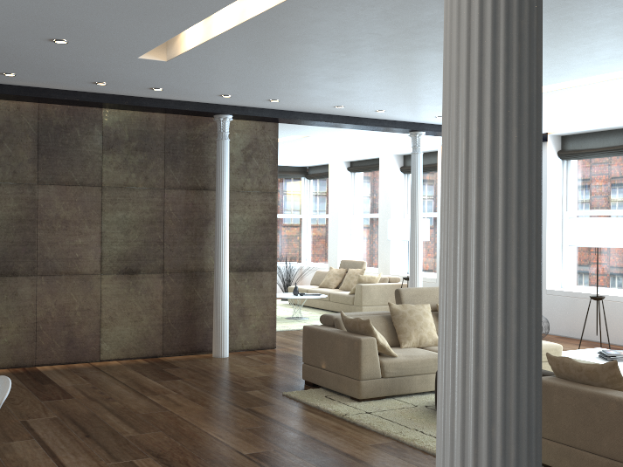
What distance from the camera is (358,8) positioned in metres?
5.06

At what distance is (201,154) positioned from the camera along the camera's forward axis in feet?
30.7

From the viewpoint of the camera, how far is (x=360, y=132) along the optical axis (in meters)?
11.6

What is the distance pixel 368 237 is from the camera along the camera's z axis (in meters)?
16.3

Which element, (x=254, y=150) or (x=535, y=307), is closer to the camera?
(x=535, y=307)

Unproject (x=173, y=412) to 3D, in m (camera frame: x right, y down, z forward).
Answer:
(-1.16, 1.50, 6.46)

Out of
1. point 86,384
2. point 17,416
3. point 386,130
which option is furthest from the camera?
point 386,130

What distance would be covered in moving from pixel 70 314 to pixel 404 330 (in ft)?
12.2

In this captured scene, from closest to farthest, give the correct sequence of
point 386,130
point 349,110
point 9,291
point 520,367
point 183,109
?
point 520,367 < point 9,291 < point 183,109 < point 349,110 < point 386,130

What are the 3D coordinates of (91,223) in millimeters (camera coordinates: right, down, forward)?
(-2497, -109, 8670)

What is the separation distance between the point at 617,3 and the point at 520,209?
428cm

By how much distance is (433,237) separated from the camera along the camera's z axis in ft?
47.7

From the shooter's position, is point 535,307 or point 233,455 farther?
point 233,455

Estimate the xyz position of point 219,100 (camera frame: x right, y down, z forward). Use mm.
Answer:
(-1046, -1513, 8770)

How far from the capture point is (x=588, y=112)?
955 cm

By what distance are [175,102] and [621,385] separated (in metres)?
5.71

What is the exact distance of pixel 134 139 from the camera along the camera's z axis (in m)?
8.92

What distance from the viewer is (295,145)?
44.4 ft

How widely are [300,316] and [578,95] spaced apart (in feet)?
21.6

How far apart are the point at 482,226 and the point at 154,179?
8096 millimetres

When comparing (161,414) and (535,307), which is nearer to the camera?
(535,307)

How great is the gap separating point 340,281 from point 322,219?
10.6ft

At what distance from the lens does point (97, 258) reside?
8708mm
